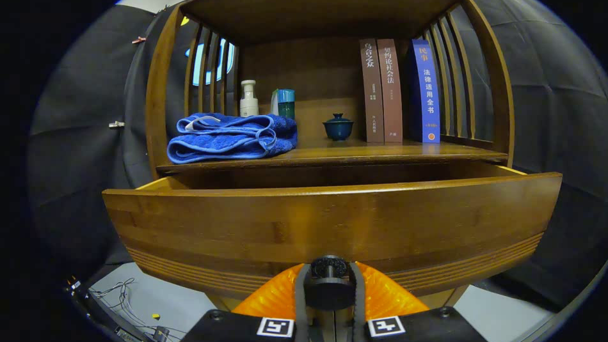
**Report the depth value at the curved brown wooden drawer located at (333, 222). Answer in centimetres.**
roughly 14 centimetres

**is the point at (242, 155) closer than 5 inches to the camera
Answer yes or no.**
no

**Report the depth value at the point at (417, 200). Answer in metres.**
roughly 0.13 metres

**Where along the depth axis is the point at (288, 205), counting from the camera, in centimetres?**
roughly 14 centimetres

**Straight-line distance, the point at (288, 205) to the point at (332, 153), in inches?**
roughly 6 inches

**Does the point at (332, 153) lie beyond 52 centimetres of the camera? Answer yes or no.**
no

